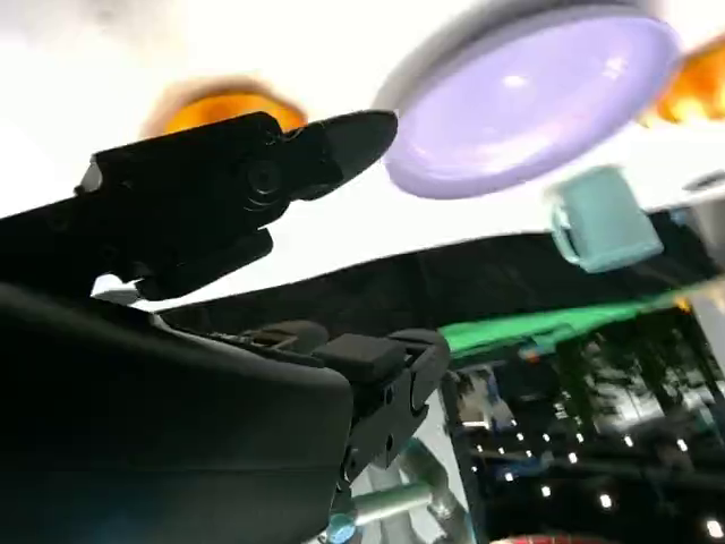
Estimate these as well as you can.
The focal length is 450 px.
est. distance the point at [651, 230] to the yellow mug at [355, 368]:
Not found
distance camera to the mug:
464 mm
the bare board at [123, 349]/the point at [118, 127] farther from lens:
No bare board in view
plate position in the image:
[532, 102]
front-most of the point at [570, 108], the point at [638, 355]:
The point at [570, 108]
